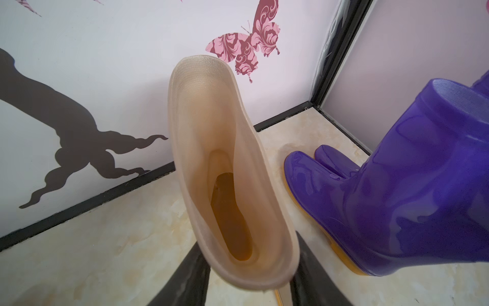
The along-axis distance from the fingertips to the purple rain boot at x=405, y=214 works out to 8.0cm.
Compared with the jaws, the purple rain boot at x=405, y=214 is off to the right.
